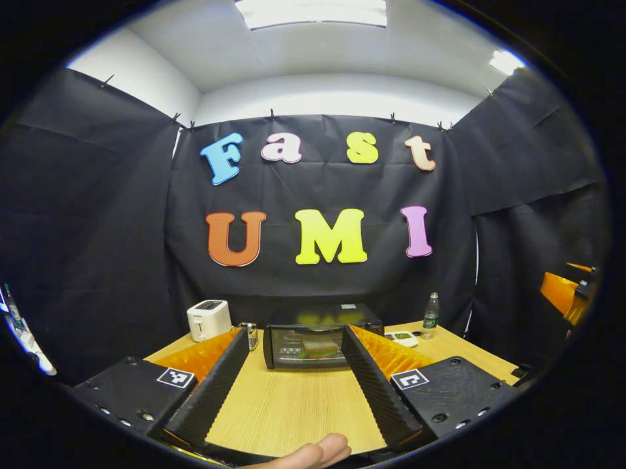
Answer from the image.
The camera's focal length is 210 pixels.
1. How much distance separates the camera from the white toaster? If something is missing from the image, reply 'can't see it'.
603 millimetres
